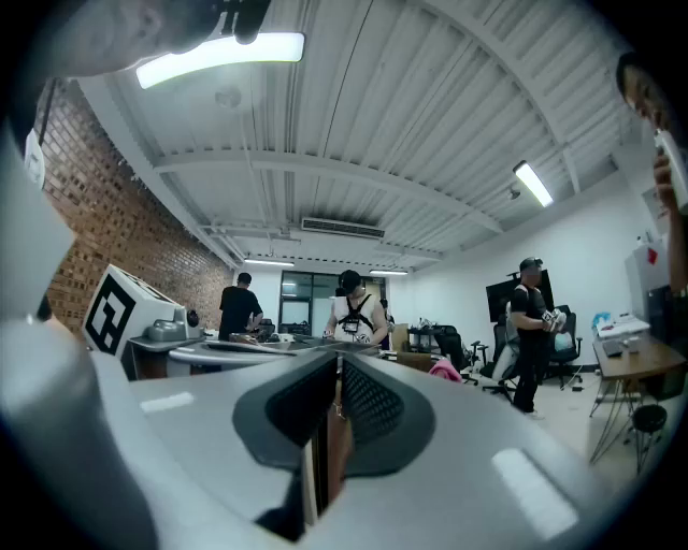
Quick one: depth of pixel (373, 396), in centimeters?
About 6.8 centimeters.

